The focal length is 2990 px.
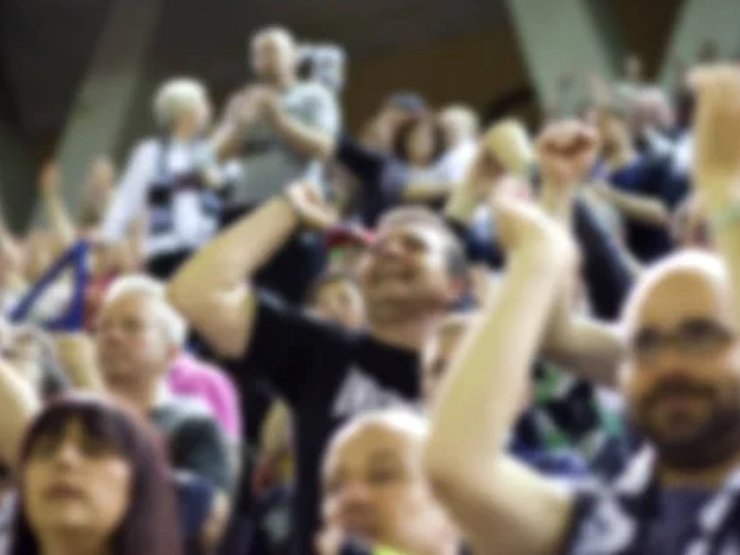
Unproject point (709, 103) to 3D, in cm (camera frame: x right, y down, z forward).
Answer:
(39, -20, 347)

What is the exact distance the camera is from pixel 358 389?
5183 millimetres

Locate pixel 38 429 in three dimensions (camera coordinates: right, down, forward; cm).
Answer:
(-49, 23, 447)

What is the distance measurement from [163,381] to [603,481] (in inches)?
100

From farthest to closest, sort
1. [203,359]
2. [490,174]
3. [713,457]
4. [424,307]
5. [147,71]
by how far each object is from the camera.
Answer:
[147,71] > [203,359] > [490,174] > [424,307] > [713,457]

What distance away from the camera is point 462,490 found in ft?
11.4

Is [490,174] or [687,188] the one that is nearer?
[490,174]

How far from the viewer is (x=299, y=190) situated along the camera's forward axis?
19.0ft

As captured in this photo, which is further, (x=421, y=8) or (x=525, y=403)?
(x=421, y=8)

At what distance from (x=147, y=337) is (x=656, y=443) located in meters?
2.68

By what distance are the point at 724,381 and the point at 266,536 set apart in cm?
222

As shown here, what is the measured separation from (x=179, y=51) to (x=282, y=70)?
11.7 meters

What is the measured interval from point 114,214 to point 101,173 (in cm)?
127

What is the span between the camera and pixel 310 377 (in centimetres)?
526

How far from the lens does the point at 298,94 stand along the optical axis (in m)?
9.06

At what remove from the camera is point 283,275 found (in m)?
8.11

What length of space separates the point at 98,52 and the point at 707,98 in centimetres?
1689

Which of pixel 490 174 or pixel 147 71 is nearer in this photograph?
pixel 490 174

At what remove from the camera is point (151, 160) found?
10.3 metres

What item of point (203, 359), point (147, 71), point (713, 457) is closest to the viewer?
point (713, 457)

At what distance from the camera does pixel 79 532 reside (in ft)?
14.3

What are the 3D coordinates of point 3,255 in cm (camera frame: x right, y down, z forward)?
(-136, -8, 1116)

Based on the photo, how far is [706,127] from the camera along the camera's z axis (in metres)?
3.48
